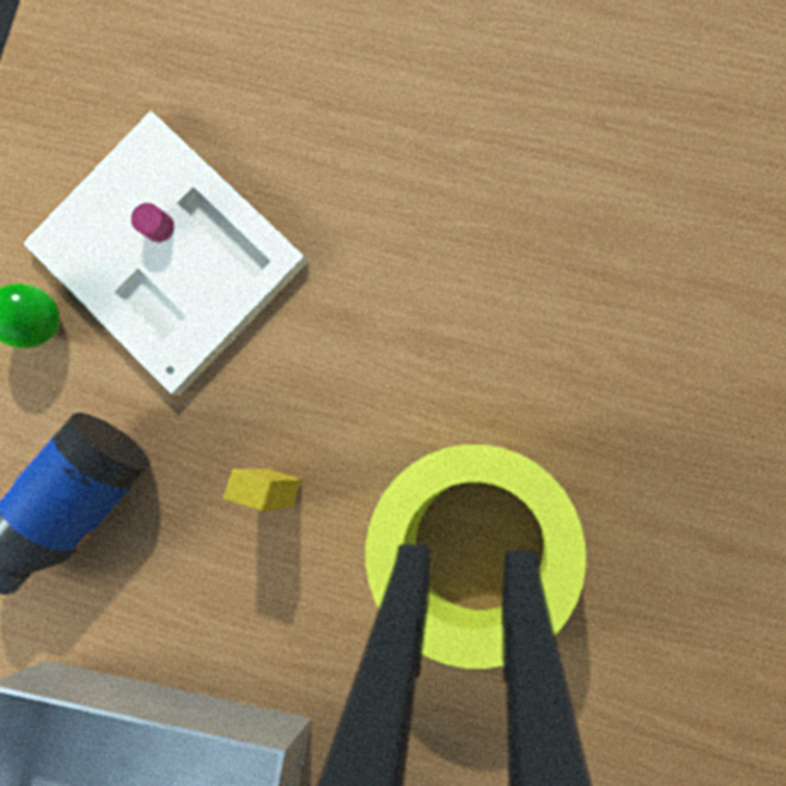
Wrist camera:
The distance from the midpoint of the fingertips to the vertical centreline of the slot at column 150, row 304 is 24.8 cm.
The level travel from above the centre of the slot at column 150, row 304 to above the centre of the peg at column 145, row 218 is 4.9 cm.
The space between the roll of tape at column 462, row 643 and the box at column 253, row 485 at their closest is 5.7 cm.
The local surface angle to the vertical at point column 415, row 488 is 90°.
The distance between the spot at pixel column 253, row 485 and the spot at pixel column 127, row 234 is 19.0 cm.
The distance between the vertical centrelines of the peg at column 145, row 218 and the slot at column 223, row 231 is 4.2 cm.
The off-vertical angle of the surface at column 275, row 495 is 1°.
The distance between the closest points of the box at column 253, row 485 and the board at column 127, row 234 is 7.3 cm.
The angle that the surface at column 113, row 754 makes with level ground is 0°.
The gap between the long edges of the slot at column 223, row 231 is 1.5 cm.
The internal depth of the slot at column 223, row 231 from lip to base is 0.9 cm.
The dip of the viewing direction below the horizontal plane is 78°.
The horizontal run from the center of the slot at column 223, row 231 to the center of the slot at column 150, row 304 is 6.4 cm.
